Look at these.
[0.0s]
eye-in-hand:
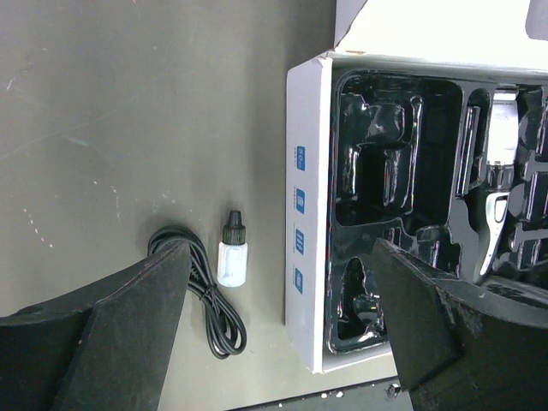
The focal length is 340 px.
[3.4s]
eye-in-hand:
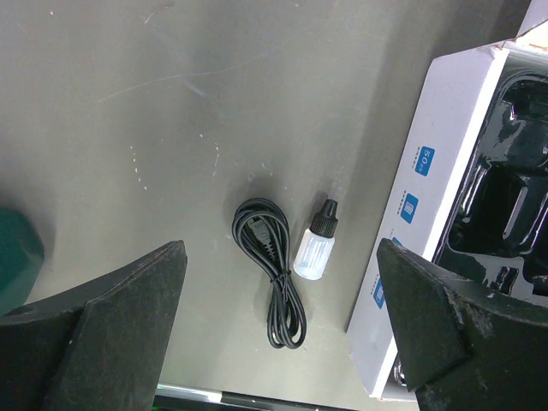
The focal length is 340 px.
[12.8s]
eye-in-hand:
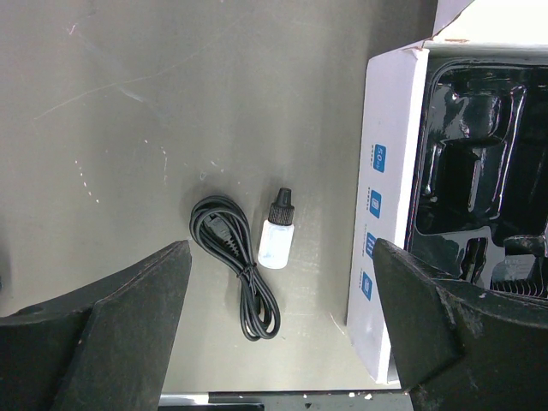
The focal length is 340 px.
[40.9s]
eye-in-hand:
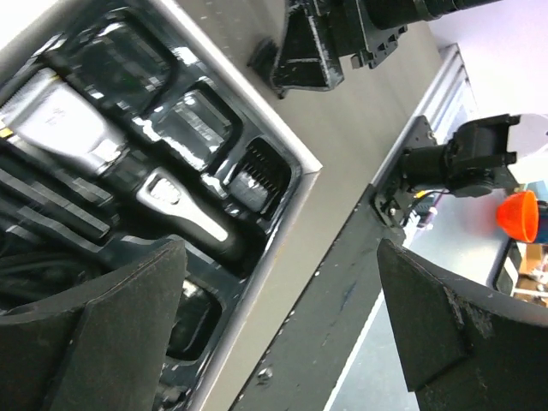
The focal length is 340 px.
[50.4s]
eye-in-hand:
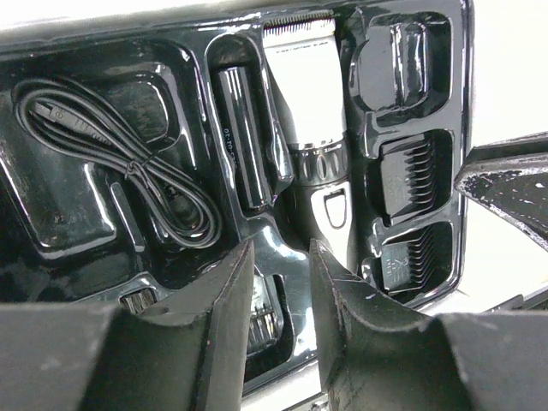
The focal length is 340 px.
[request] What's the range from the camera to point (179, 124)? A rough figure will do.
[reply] ~17 centimeters
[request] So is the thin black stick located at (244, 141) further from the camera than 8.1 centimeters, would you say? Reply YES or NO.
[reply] YES
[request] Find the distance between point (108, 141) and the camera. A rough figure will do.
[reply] ~15 centimeters
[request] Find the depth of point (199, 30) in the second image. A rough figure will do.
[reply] ~19 centimeters
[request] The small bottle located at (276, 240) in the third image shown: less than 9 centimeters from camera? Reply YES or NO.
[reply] NO
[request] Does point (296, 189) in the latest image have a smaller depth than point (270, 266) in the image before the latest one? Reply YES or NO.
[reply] YES
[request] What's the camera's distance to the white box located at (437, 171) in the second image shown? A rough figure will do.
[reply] ~18 centimeters
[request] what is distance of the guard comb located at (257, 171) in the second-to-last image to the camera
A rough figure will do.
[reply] ~27 centimeters
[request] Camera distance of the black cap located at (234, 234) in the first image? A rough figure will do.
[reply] ~23 centimeters
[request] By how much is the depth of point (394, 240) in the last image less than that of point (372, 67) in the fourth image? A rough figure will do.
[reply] 5 centimeters
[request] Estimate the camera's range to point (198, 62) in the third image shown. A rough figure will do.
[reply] ~20 centimeters
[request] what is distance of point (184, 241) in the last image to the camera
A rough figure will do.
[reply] ~16 centimeters
